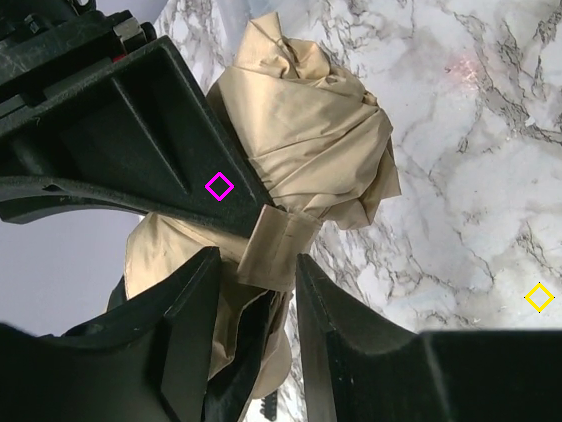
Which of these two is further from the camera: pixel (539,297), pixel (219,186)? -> pixel (539,297)
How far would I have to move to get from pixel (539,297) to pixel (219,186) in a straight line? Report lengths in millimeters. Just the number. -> 278
